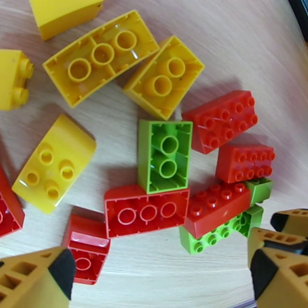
Left of the end effector or right of it, where's the legos seen at 147,211? Answer: Left.
What is the projected distance from the fingertips to the legos seen at 147,211 along the approach direction? Answer: 2.3 inches.
